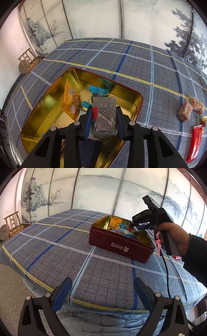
**Question:** At what distance from the camera does the dark speckled snack bar seen at (104, 116) appear?
**Answer:** The dark speckled snack bar seen at (104, 116) has a depth from the camera of 10.5 centimeters.

**Question:** From the camera's viewpoint, is the small red sticker seen at (94, 113) closer in than the checked blue cloth seen at (129, 58)? (yes/no)
**Answer:** yes

**Question:** What's farther from the viewpoint: the orange packet seen at (70, 101) or the open red tin seen at (139, 109)?
**Answer:** Of the orange packet seen at (70, 101) and the open red tin seen at (139, 109), the one with the larger depth is the orange packet.

**Question:** Let me know whether the spot at pixel (136, 72) is farther from the camera than 10 centimeters. (yes/no)
**Answer:** yes

